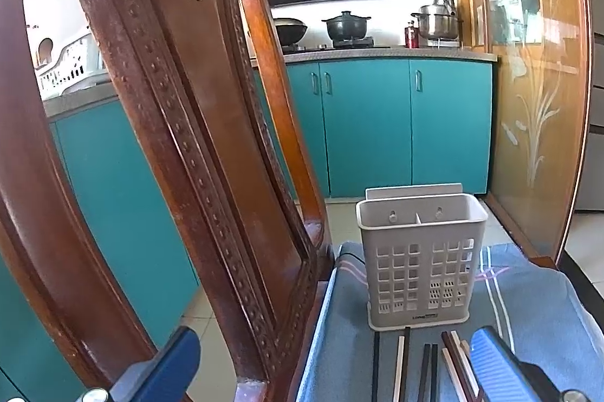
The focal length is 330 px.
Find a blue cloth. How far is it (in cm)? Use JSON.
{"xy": [533, 307], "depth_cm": 39.1}
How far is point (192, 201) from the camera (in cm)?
20.2
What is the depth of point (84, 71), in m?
0.61
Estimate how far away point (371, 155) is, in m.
1.59
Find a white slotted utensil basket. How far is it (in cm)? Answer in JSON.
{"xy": [422, 236], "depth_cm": 34.1}
